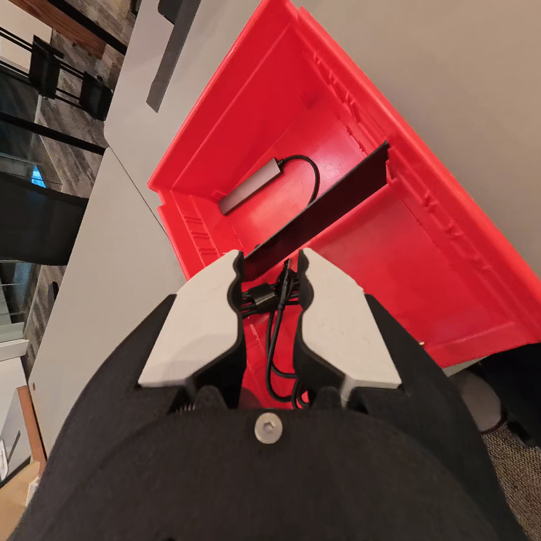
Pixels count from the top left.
Estimate how far from the lens point <91, 92> is. Answer in a sentence.
The range from the camera to point <91, 92> is 71.9in.
Estimate the distance between the camera and point <265, 205>. Answer in a sentence.
Point <265, 205> appears at a camera distance of 11.6in.
what depth is point <479, 311> at
Answer in a sentence.
The distance from the camera to point <479, 311> is 7.4in.
Using depth, how far is point <265, 205> from point <434, 179>? Answer in a sentence.
The actual distance between point <265, 205> and point <434, 179> is close to 7.8in.
Which object has the greater depth, point <526, 219> or point <434, 179>? Answer in a sentence.
Between point <526, 219> and point <434, 179>, the more distant from the lens is point <526, 219>.
Need depth of point <356, 4> from the camera. Answer in a sentence.
Point <356, 4> has a depth from the camera of 9.0in.
How far does point <20, 406> lie from the point of view of this shot? Answer in a sentence.
The distance from the camera to point <20, 406> is 39.9in.
